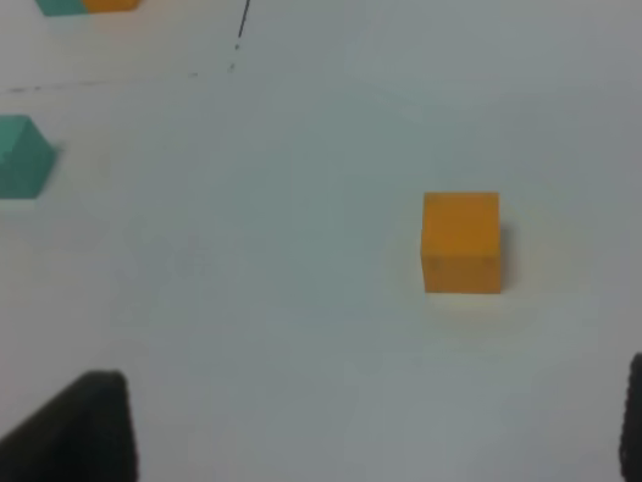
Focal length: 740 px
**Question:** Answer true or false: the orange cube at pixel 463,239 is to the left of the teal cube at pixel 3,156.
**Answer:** false

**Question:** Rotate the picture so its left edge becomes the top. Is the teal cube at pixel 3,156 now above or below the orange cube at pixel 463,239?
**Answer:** above

